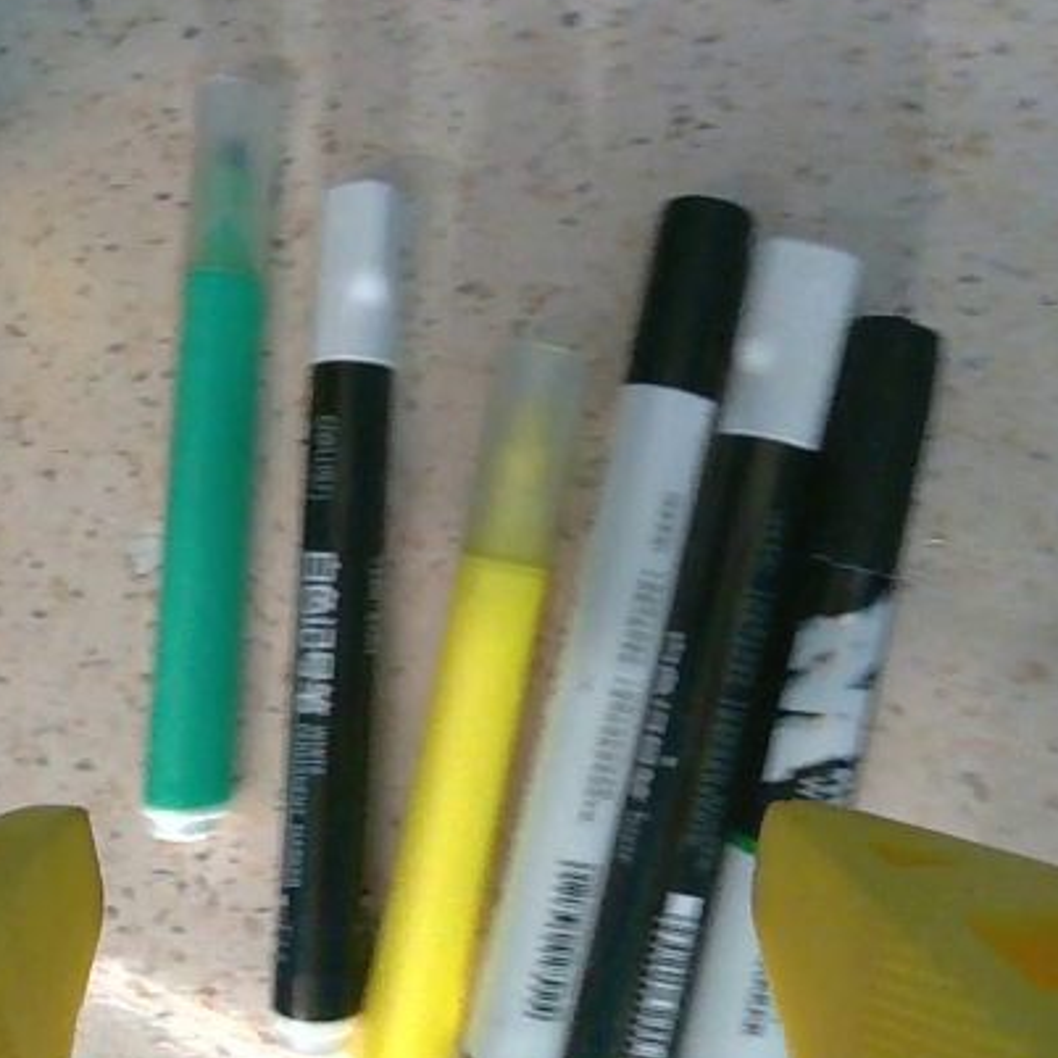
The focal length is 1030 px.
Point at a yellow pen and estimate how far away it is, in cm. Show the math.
Pixel: (432, 922)
Edges: (431, 714), (517, 731)
Apparent size = sqrt((517 - 431)**2 + (731 - 714)**2) = 88 px
True size ~ 1.4 cm
Distance from the camera = focal length * true size / apparent size = 1030 * 1.4 / 88 = 16.4 cm
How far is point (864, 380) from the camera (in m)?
0.154
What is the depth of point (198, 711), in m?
0.176
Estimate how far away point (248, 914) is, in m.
0.181
